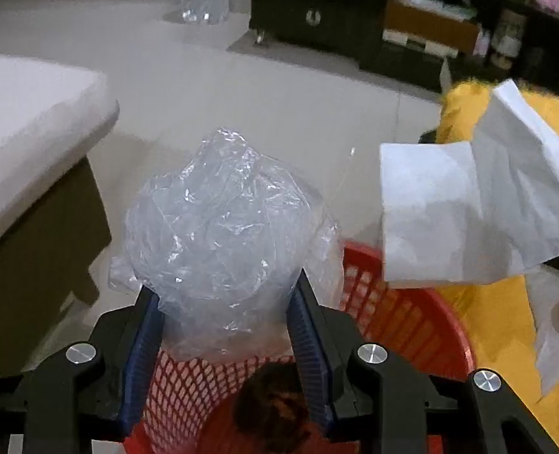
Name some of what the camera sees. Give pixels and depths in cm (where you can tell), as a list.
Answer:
- red mesh basket [408, 322]
- black cabinet [350, 9]: 123.6 cm
- crumpled clear plastic bag [223, 226]

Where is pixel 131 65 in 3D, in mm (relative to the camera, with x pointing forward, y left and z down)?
(1289, 534, -589)

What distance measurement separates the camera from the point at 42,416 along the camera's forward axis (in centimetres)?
5.6

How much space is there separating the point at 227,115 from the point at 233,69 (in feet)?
1.004

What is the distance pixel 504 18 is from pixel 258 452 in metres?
1.595

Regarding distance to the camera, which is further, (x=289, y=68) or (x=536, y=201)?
(x=289, y=68)

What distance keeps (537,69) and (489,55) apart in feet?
0.947

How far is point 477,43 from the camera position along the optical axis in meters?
1.327

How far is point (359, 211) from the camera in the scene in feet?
2.911

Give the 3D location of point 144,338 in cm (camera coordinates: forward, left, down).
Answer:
(9.0, 3.2, 2.8)

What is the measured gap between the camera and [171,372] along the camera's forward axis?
0.259m

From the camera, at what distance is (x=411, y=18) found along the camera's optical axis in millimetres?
1224

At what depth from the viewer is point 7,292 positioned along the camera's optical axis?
0.365 meters

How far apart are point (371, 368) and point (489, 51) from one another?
169.6cm

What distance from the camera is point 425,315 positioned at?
9.91 inches

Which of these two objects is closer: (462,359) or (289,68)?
(462,359)

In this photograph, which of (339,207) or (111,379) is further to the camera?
(339,207)

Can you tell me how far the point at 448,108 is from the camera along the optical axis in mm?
472
